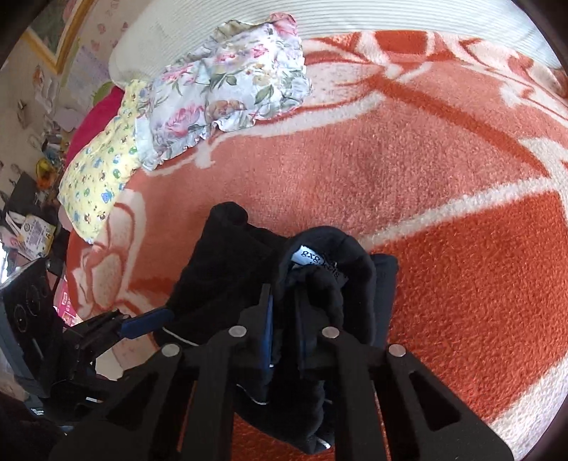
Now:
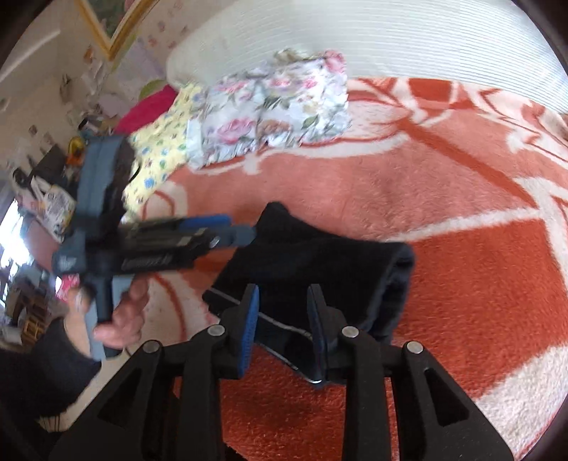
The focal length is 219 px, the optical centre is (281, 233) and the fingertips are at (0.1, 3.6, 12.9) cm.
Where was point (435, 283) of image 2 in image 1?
[441, 297]
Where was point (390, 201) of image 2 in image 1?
[371, 181]
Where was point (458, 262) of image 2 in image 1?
[469, 262]
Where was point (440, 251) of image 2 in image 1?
[445, 248]
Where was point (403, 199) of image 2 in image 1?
[389, 176]
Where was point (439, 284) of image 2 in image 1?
[446, 297]
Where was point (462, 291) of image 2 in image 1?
[475, 304]
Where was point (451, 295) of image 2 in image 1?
[462, 311]
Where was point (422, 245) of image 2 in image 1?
[420, 241]
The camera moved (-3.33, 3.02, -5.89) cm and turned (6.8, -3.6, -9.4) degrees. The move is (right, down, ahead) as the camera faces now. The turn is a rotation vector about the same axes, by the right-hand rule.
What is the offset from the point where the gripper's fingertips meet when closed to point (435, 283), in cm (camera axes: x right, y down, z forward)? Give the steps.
In image 1: (441, 297)
Lens distortion: too large to triangulate
Depth ~ 16.7 cm
Right of the camera ~ 14.7 cm
Down from the camera ~ 4.8 cm
From the fingertips = (right, down, depth) - fingertips = (14.7, 4.8, 16.7) - (0.1, 3.6, 12.9) = (14.6, 1.2, 3.8) cm
Would closing now pinch that exact spot? no
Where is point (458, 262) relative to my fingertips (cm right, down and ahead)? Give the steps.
In image 1: (469, 262)
Lens distortion: too large to triangulate
Depth ~ 16.6 cm
Right of the camera ~ 17.9 cm
Down from the camera ~ 2.9 cm
From the fingertips = (right, down, depth) - fingertips = (17.9, 2.9, 16.6) - (0.1, 3.6, 12.9) = (17.8, -0.7, 3.7) cm
Would closing now pinch that exact spot? no
